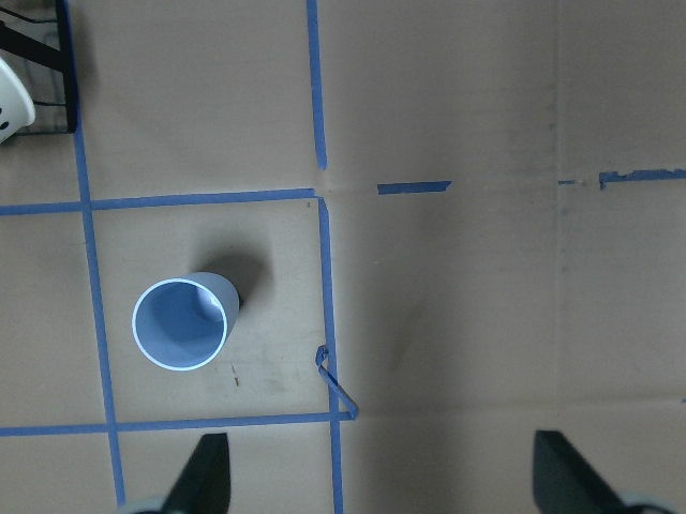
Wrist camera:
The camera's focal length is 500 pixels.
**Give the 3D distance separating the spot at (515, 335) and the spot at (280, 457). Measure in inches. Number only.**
11.1

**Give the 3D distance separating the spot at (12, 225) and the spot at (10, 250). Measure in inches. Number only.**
1.0

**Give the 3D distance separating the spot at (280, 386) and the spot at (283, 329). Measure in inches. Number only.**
2.4

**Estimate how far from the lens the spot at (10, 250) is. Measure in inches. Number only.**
19.8

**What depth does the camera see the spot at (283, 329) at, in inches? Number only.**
20.4

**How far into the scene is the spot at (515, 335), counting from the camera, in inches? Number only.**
20.4

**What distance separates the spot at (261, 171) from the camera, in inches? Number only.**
19.5

